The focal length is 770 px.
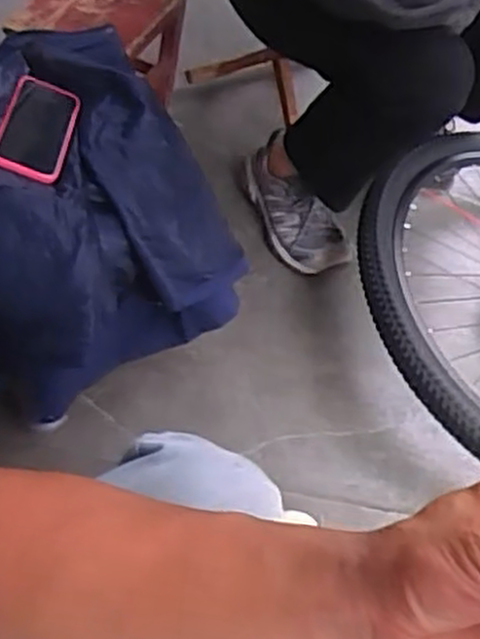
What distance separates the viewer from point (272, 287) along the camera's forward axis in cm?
119.7

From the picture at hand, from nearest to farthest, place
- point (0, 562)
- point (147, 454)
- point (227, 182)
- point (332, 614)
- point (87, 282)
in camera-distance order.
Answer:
point (332, 614)
point (0, 562)
point (147, 454)
point (87, 282)
point (227, 182)

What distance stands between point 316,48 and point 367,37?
9.6 centimetres

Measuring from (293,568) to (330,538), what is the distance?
2.2cm

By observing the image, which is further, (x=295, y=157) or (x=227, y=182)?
(x=227, y=182)

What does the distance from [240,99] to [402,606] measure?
1.251 meters

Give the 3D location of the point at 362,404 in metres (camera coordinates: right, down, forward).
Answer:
(0.173, 0.119, 1.122)

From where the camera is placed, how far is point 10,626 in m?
0.406

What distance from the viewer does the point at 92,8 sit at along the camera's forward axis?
1158mm

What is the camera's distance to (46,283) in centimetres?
81.9

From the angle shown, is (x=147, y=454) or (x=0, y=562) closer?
(x=0, y=562)

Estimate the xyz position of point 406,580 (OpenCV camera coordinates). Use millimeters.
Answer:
(69, 109, 341)

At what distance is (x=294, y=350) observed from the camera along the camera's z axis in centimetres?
116.3

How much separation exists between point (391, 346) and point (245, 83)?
0.693 m

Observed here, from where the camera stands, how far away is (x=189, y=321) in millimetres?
1021

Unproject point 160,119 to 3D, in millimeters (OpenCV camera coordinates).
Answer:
(-100, -252, 945)

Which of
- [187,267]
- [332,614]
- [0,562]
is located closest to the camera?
[332,614]

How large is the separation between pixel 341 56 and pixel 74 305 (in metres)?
0.479

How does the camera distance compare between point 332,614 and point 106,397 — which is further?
point 106,397

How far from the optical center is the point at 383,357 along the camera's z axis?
1146 mm

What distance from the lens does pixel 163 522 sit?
408mm

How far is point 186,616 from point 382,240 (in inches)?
29.19

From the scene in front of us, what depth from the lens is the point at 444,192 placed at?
4.313 feet
